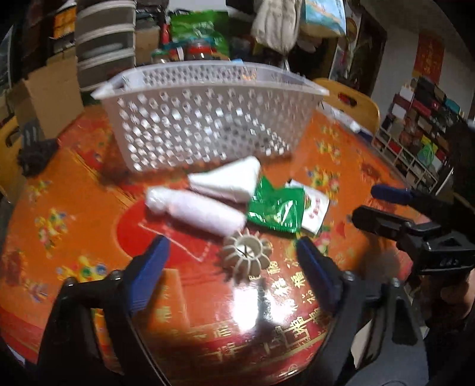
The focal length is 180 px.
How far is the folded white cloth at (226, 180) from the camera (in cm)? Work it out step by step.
Real span ≈ 4.6 cm
Edge pixels: (222, 166), (233, 202)
Span in the image = √((233 − 222)² + (202 − 166)²) = 38 px
Depth = focal length × real span / span in the image = 180 × 4.6 / 38 = 21.8 cm
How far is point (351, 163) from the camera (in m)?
0.32
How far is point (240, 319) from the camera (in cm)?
12.7
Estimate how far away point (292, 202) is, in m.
0.20
